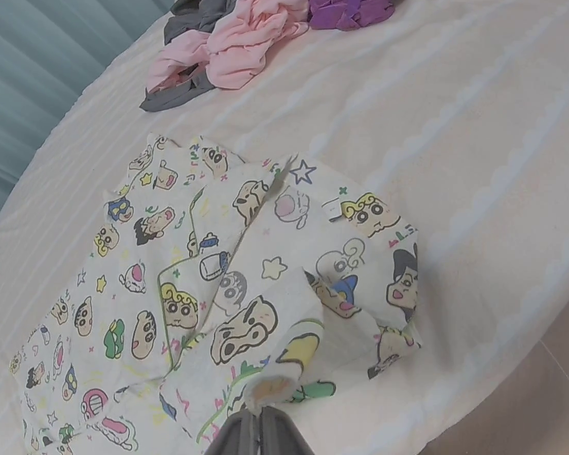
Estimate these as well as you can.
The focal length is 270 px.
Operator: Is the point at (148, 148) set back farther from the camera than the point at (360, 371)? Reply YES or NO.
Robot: YES
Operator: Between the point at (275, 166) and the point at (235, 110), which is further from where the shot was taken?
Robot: the point at (235, 110)
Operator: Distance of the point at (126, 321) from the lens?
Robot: 0.253 meters
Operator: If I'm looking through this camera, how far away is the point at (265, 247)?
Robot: 0.238 meters
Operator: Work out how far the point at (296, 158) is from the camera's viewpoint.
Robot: 0.256 meters
